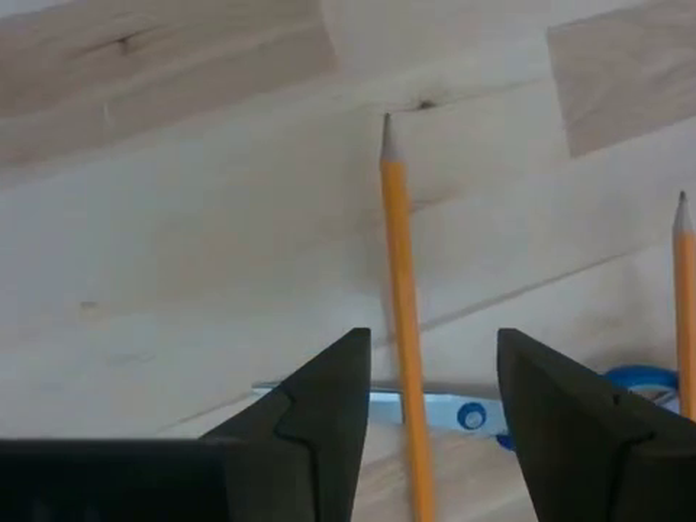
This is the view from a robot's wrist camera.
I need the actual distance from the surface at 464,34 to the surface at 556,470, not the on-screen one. 14.0 centimetres
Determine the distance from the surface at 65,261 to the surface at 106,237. 1.5 centimetres
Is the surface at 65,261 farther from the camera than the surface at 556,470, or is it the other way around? the surface at 65,261
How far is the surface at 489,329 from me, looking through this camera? 17.8 centimetres
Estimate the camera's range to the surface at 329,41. 15.3 centimetres
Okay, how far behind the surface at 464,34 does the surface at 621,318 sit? 2.8 centimetres
